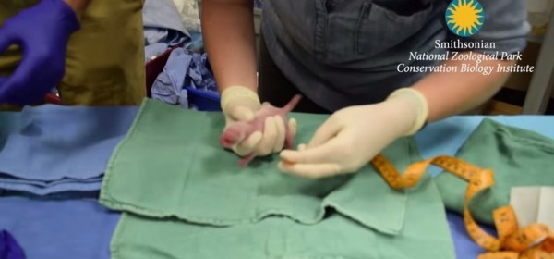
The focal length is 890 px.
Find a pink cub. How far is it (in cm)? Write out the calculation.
Pixel: (258, 125)
Edge pixels: (223, 146), (301, 97)
Span in pixels = sqrt((301 - 223)**2 + (146 - 97)**2) = 92 px
Actual span ~ 12.0 cm
Depth = focal length * actual span / span in pixels = 890 * 12.0 / 92 = 116.1 cm
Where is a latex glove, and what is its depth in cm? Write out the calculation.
Pixel: (357, 136)
Edge pixels: (283, 171), (426, 101)
Span in pixels = sqrt((426 - 283)**2 + (171 - 101)**2) = 159 px
Actual span ~ 20.3 cm
Depth = focal length * actual span / span in pixels = 890 * 20.3 / 159 = 113.6 cm
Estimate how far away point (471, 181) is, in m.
1.155
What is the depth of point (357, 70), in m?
1.325
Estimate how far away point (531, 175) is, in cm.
117.7
